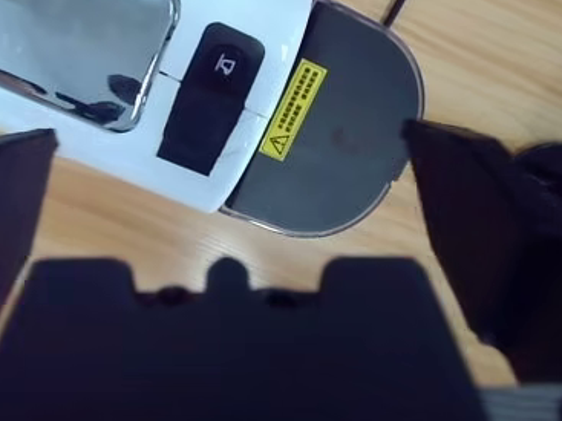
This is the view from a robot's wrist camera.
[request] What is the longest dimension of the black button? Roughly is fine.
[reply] 0.05 m.
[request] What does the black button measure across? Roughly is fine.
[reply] 0.02 m.
